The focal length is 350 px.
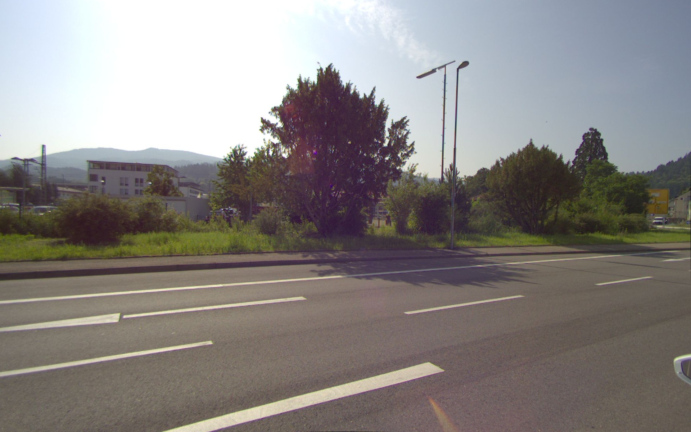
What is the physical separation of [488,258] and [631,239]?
52.9ft

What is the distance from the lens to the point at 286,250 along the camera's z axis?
503 inches

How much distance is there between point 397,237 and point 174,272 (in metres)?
9.88

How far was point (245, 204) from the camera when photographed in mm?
34754

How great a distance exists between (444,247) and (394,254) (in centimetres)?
352

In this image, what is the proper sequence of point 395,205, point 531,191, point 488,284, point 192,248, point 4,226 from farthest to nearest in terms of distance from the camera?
1. point 531,191
2. point 395,205
3. point 4,226
4. point 192,248
5. point 488,284

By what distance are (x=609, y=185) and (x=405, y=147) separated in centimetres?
3658

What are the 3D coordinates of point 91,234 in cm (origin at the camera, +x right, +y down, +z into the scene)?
(-881, 51, 1215)

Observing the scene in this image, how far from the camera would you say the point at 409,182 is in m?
18.3

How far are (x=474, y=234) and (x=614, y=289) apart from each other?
11.4m

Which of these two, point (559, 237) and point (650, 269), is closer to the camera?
point (650, 269)

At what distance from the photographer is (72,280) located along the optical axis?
25.9ft

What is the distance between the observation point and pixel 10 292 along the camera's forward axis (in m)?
6.54

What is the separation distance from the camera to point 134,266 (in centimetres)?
934

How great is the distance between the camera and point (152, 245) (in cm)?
1181

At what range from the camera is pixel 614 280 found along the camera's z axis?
29.6ft

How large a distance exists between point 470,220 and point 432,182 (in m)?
5.07

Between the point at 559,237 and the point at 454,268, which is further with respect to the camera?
the point at 559,237

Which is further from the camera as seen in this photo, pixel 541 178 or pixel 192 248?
pixel 541 178

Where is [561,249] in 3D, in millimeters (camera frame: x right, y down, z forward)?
(10512, 1450, 17419)

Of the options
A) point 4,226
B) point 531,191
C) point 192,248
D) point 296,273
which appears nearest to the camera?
point 296,273

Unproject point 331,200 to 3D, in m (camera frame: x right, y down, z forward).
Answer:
(-0.82, -0.85, 17.09)

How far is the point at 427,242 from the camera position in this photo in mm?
16290
